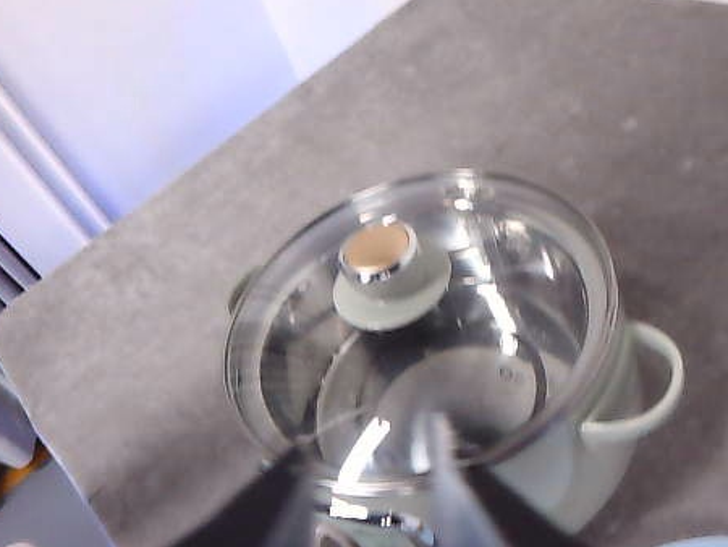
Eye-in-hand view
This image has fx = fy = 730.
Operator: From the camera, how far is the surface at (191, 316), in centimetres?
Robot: 70.2
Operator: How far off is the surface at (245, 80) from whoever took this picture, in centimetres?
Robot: 154.1
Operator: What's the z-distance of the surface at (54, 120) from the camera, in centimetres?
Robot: 138.4
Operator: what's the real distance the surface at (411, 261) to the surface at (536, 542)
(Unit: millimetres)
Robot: 293
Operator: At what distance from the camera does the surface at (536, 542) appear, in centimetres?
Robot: 9.0
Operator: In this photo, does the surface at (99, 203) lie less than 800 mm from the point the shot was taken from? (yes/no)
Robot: no
